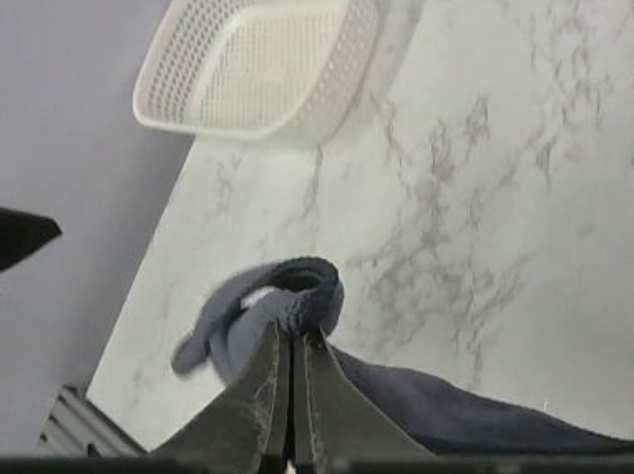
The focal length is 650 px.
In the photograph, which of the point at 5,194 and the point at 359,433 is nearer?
the point at 359,433

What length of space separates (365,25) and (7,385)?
661 millimetres

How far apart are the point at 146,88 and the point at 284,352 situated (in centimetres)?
83.2

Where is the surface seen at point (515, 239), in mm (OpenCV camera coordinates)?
(168, 2, 553)

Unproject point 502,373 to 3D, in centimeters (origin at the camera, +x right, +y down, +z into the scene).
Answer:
(14.8, 11.0, 52.1)

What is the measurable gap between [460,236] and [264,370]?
1.634ft

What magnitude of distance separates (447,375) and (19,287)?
593mm

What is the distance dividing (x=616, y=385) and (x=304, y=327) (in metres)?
0.400

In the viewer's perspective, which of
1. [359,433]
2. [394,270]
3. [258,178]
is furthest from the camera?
[258,178]

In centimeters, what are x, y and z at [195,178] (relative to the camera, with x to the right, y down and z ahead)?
(-16.6, -8.0, 88.1)

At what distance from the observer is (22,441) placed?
90.0cm

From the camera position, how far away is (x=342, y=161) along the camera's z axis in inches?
28.15

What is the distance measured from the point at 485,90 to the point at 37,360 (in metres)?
0.686

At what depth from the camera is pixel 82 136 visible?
2.856ft

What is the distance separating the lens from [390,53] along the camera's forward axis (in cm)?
72.3

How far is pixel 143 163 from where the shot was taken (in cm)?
94.1

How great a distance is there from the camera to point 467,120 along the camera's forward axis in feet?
2.058

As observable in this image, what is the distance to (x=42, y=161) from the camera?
840mm

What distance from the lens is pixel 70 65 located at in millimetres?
840

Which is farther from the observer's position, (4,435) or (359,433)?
(4,435)

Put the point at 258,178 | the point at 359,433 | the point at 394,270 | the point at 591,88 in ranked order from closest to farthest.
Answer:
1. the point at 359,433
2. the point at 591,88
3. the point at 394,270
4. the point at 258,178

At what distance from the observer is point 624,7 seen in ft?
1.842

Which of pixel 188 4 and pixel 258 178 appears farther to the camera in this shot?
pixel 188 4
